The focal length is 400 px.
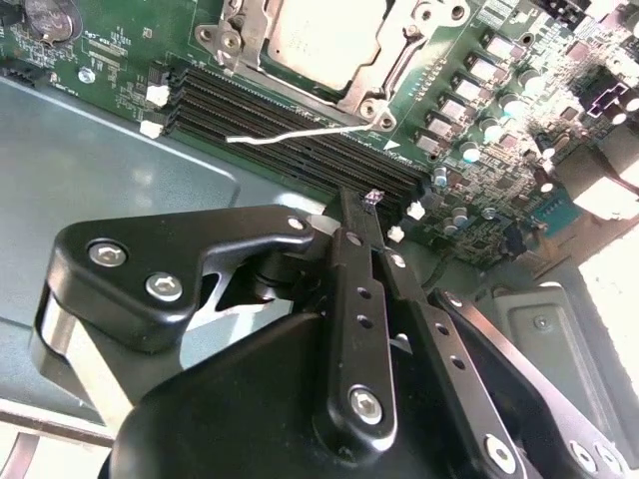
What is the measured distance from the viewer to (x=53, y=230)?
160mm

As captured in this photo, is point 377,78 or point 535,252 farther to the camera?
point 535,252

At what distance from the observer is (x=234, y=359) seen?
6.9 cm

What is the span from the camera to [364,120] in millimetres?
193

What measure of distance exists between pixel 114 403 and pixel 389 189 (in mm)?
185

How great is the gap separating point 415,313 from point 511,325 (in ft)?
0.417

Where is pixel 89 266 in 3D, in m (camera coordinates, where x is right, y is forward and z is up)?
(-0.040, 0.068, -0.005)

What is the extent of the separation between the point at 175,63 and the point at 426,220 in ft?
0.528

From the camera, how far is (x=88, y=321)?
7.0 centimetres

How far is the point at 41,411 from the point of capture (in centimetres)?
11.8

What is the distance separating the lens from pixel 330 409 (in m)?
0.061

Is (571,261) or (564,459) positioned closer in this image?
(564,459)

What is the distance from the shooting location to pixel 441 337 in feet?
0.290

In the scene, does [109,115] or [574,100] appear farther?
[109,115]

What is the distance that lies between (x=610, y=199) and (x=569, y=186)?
18mm

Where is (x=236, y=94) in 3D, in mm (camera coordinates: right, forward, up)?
(-40, 194, 70)

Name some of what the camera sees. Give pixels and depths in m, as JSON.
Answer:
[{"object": "cpu cover", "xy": [386, 62], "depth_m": 0.171}, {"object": "green motherboard", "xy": [110, 60], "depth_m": 0.192}]

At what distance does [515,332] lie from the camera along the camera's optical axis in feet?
0.631
